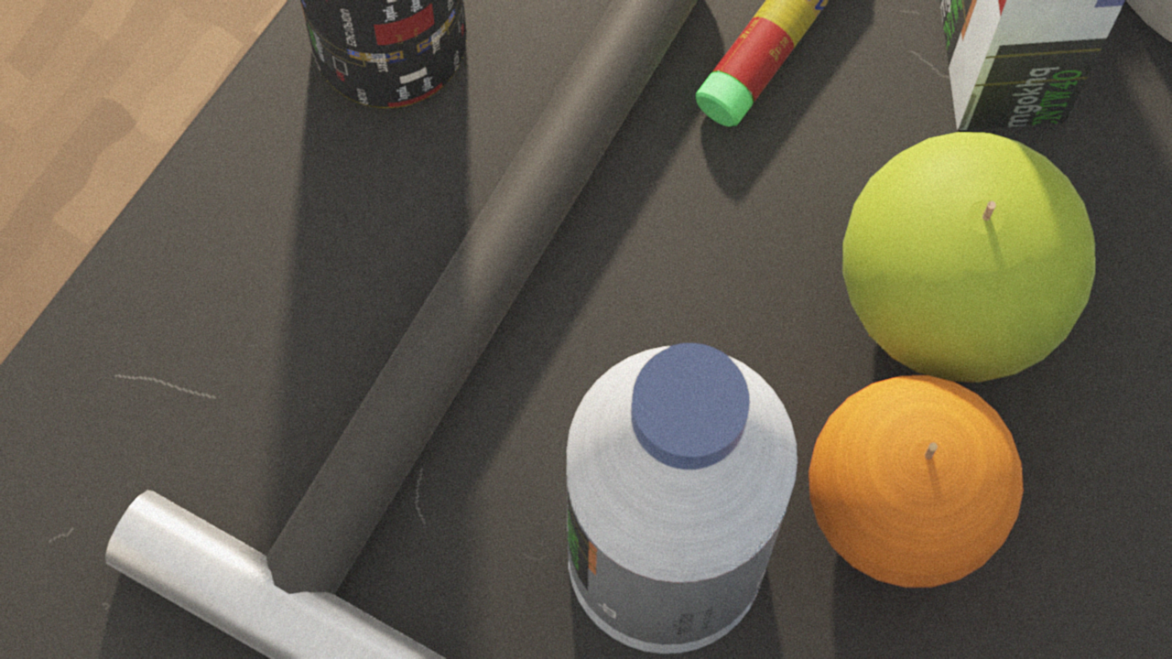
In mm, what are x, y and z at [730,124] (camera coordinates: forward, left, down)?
(832, -49, -69)

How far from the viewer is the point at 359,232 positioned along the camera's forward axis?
0.825 meters

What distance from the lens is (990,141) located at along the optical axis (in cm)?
77.0

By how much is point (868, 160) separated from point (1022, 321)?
105 millimetres

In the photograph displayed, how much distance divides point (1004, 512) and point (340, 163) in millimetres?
253

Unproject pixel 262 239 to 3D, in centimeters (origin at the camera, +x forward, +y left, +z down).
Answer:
(82.4, 10.8, -3.0)

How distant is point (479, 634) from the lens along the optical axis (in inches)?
30.83

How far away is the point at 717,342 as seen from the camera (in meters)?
0.814

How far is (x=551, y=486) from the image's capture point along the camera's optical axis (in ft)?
2.619

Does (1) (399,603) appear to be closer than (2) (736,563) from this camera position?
No

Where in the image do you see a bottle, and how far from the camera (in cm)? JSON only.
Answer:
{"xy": [676, 495], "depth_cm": 64.4}

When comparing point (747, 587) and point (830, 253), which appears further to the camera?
point (830, 253)

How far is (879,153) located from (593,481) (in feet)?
0.732

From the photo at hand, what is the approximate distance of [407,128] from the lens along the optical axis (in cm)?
83.7

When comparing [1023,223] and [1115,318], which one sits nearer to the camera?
[1023,223]

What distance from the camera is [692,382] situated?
0.624 meters

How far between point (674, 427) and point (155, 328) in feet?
0.838

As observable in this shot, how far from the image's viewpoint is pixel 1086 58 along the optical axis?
0.787 meters
